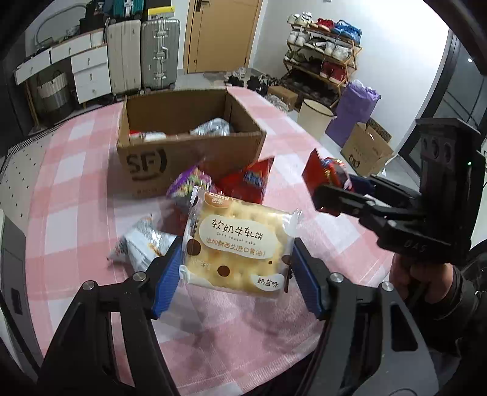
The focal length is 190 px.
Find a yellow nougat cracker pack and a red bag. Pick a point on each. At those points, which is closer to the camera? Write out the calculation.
Yellow nougat cracker pack: at (237, 248), depth ~ 10.6 cm
Red bag: at (248, 180), depth ~ 31.9 cm
Depths: 10.6 < 31.9
Closer to the camera: yellow nougat cracker pack
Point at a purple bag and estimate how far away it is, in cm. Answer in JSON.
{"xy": [187, 184], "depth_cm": 23.7}
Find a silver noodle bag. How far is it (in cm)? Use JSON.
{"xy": [138, 244], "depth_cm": 20.4}
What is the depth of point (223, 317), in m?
0.219
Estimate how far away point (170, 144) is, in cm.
26.6
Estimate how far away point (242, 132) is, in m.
0.375
